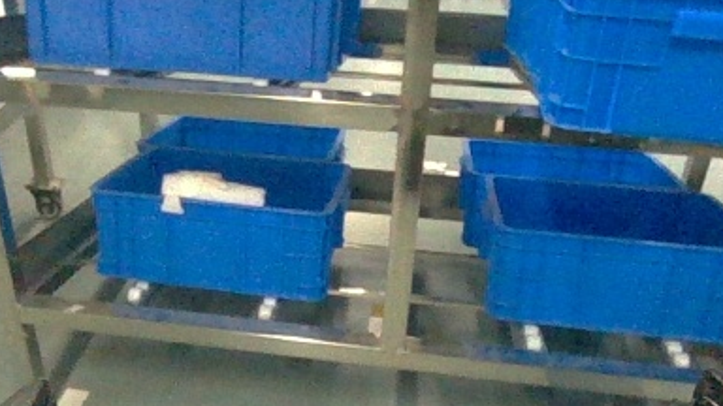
The breadth of the blue box @ 273,250 is about 0.4m.
